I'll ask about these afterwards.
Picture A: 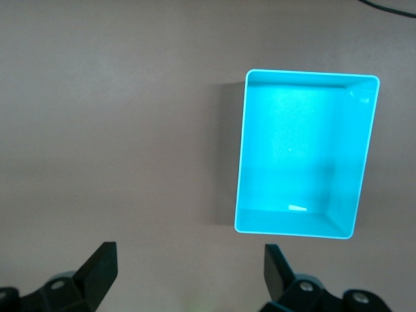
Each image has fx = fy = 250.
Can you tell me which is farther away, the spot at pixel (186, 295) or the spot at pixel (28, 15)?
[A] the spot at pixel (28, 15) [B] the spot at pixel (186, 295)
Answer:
B
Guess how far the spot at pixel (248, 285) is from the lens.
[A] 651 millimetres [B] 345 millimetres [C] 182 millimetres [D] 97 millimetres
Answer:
A
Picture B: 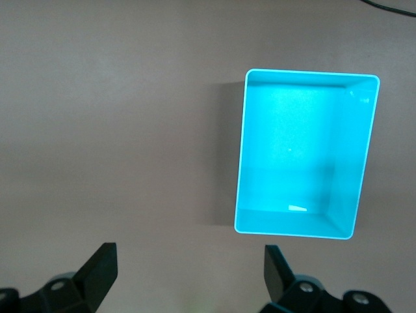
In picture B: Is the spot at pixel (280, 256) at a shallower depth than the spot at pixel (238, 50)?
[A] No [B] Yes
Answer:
B
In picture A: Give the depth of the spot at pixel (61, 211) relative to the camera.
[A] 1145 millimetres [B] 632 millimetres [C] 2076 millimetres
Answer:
B
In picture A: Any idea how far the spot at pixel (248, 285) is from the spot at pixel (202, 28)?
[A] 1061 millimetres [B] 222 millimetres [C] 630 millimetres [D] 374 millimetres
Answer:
C
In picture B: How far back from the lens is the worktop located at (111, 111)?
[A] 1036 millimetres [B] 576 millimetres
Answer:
B
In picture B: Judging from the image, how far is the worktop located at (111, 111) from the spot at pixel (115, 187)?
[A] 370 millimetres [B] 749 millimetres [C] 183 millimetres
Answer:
C
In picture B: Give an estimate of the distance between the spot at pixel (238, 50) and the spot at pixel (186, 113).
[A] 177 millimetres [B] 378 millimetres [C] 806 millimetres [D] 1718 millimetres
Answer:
A
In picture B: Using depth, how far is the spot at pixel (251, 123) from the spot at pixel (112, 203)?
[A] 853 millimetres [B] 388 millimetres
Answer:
B
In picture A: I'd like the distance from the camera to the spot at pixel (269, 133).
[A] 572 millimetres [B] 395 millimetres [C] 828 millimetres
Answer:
A
